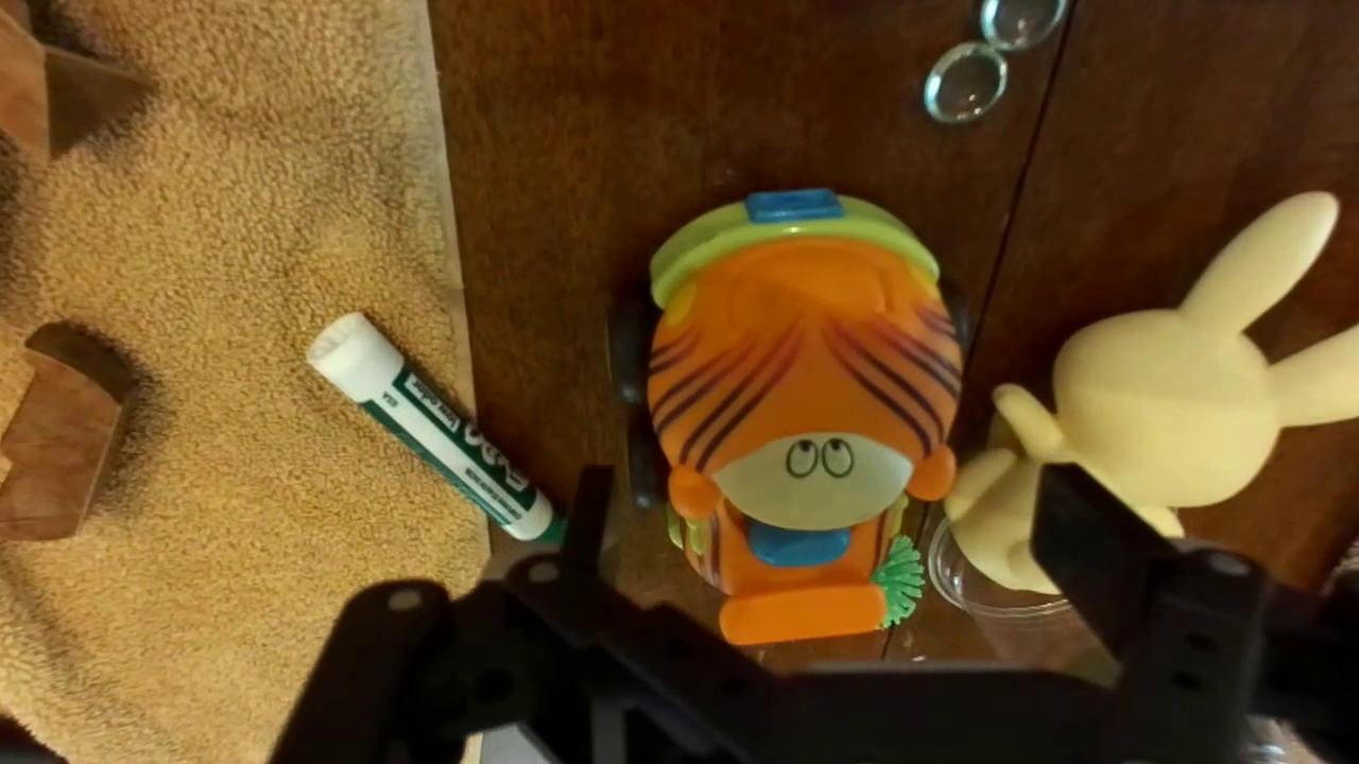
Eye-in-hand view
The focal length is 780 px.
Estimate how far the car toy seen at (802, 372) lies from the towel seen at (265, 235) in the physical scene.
Approx. 13.8 cm.
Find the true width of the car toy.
Approx. 7.1 cm.
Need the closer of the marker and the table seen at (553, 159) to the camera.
The table.
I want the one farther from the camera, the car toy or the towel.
The towel.
